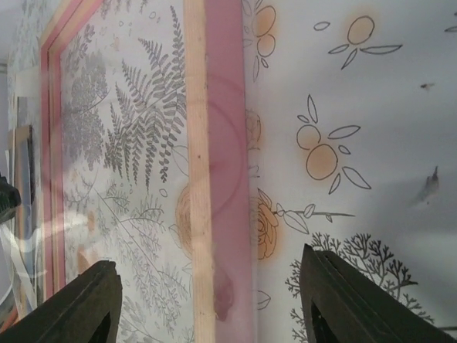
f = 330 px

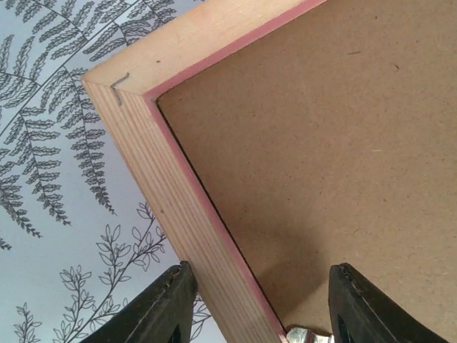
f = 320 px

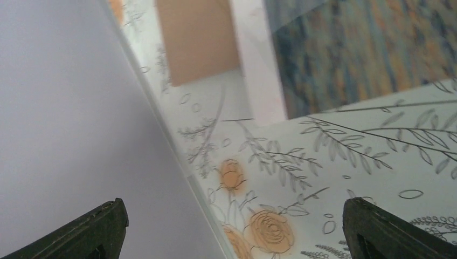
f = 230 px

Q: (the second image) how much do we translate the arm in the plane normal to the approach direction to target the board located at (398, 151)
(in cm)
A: 4.8 centimeters right, 2.9 centimeters up.
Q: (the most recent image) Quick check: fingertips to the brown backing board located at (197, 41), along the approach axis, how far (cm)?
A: 7.3 centimeters.
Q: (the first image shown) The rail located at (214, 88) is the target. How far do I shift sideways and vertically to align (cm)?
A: 0.1 centimeters right, 4.1 centimeters up.
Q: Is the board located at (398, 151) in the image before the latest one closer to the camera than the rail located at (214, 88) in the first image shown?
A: Yes.
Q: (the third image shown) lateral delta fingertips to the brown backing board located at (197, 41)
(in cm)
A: 2.2 centimeters left.
